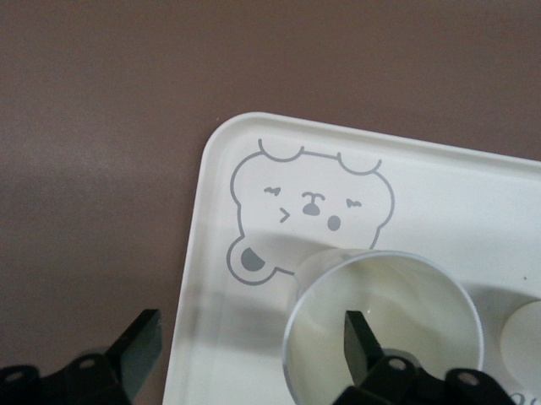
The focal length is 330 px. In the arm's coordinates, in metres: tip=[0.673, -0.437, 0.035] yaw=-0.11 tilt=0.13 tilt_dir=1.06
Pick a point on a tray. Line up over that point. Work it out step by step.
Tray: pixel (290, 187)
Going straight down, the gripper lands at: (253, 309)
Error right in the picture ~ 0.024 m
Error up in the picture ~ 0.074 m
Picture right, in the arm's axes = (cos(yaw), sin(yaw)) = (cos(-0.11), sin(-0.11)) = (0.994, -0.110)
Picture up, in the arm's axes = (-sin(yaw), cos(yaw)) = (0.110, 0.994)
Move = error right * picture right + error up * picture up = 0.024 * (0.994, -0.110) + 0.074 * (0.110, 0.994) = (0.032, 0.071) m
New position = tip + move = (0.673, -0.437) + (0.032, 0.071) = (0.705, -0.366) m
Distance to move = sqrt(0.032**2 + 0.071**2) = 0.078 m
Already lined up (within 0.02 m)? 0.078 >= 0.02, so no
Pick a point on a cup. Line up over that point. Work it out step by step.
Cup: pixel (418, 311)
Going straight down, the gripper lands at: (253, 309)
Error right in the picture ~ 0.093 m
Error up in the picture ~ 0.001 m
Picture right, in the arm's axes = (cos(yaw), sin(yaw)) = (cos(-0.11), sin(-0.11)) = (0.994, -0.110)
Picture up, in the arm's axes = (-sin(yaw), cos(yaw)) = (0.110, 0.994)
Move = error right * picture right + error up * picture up = 0.093 * (0.994, -0.110) + 0.001 * (0.110, 0.994) = (0.093, -0.009) m
New position = tip + move = (0.673, -0.437) + (0.093, -0.009) = (0.766, -0.446) m
Distance to move = sqrt(0.093**2 + (-0.009)**2) = 0.093 m
Already lined up (within 0.02 m)? 0.093 >= 0.02, so no
